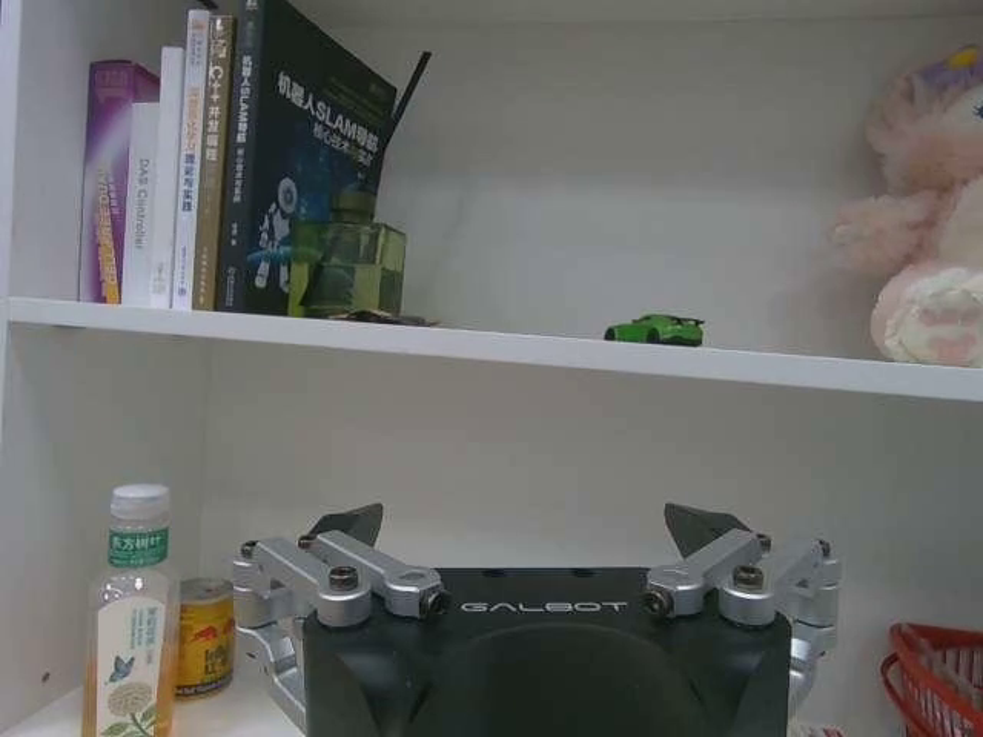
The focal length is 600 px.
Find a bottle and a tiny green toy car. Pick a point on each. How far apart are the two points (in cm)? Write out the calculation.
Bottle: at (131, 616), depth ≈ 44.7 cm
Tiny green toy car: at (656, 329), depth ≈ 41.6 cm
Offset in the image plane ≈ 43.7 cm
Depth offset = 44.7 - 41.6 = 3.1 cm
Total distance = sqrt(offset in the image plane^2 + depth offset^2) = sqrt(43.7^2 + 3.1^2) = 43.8 cm
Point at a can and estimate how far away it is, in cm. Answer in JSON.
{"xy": [205, 633], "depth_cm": 52.5}
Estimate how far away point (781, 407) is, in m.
0.570
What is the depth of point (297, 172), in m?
0.520
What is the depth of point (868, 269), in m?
0.465
